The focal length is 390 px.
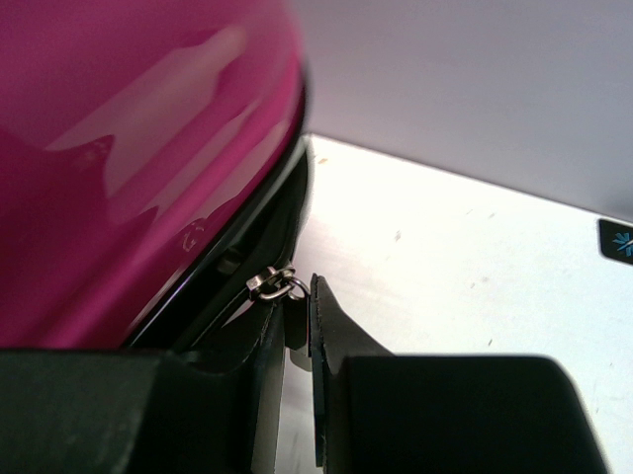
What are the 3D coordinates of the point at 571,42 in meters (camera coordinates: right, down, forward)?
(0.130, -0.103, 0.196)

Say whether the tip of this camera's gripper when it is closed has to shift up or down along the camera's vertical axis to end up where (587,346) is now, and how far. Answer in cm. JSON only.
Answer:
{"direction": "down", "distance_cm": 4.7}

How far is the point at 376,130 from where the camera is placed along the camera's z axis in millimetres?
282

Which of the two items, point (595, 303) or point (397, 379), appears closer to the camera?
point (397, 379)

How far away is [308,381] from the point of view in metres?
0.216

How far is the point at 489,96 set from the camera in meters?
0.235

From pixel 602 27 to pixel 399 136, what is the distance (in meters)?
0.126

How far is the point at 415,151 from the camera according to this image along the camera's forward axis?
0.288m

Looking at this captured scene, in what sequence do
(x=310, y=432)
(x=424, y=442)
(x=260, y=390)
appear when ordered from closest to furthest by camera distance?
(x=424, y=442) → (x=260, y=390) → (x=310, y=432)

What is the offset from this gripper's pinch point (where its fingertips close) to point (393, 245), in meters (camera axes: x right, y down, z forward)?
(0.057, -0.015, 0.111)

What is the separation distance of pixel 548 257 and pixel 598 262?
0.036 meters

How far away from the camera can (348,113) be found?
277 mm

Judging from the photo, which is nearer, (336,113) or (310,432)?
(310,432)

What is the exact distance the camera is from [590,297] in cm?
25.3

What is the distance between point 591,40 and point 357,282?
0.178 meters

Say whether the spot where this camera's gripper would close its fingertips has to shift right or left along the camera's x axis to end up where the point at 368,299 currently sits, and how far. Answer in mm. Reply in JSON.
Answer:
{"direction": "right", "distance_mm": 38}

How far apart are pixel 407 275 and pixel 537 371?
22.1cm

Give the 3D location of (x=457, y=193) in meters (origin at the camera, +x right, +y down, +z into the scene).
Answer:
(0.104, -0.037, 0.285)

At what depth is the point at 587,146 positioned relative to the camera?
24.4 centimetres

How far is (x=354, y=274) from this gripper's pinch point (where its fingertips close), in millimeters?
104

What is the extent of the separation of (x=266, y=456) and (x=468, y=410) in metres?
0.074

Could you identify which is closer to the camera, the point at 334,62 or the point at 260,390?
the point at 260,390

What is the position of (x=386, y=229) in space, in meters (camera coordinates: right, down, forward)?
(0.047, -0.009, 0.266)

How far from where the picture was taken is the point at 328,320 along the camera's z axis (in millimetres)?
99

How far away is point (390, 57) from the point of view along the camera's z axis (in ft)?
0.762

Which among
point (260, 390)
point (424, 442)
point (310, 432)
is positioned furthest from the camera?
point (310, 432)

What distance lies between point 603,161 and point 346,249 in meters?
0.177
